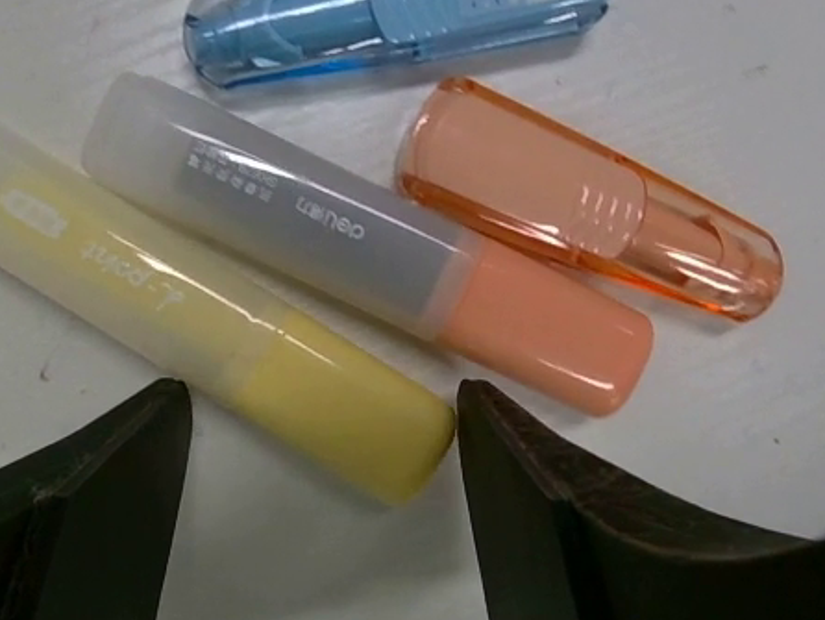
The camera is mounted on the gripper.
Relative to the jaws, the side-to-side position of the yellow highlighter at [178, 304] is 3 cm to the left.
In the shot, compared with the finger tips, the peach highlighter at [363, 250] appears higher.
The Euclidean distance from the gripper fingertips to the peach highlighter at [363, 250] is 3 cm.
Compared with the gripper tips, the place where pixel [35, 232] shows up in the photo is higher.
